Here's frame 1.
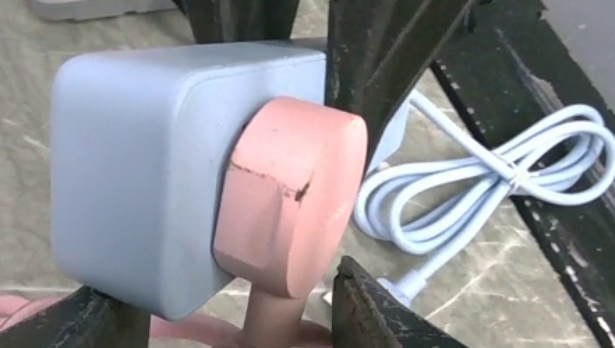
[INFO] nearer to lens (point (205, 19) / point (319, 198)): point (319, 198)
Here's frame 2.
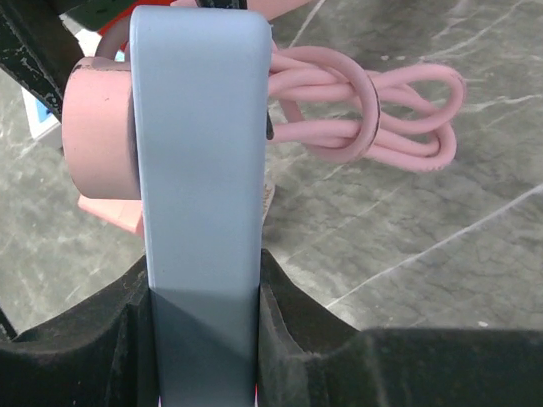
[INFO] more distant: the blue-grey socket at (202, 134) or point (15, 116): point (15, 116)
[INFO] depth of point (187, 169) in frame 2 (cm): 9.1
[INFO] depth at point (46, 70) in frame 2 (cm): 11.5
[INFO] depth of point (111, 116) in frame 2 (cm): 9.2
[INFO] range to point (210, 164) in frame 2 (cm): 9.1
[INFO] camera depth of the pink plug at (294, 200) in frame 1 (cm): 9.8
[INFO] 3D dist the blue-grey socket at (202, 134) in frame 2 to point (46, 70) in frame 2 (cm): 6.0
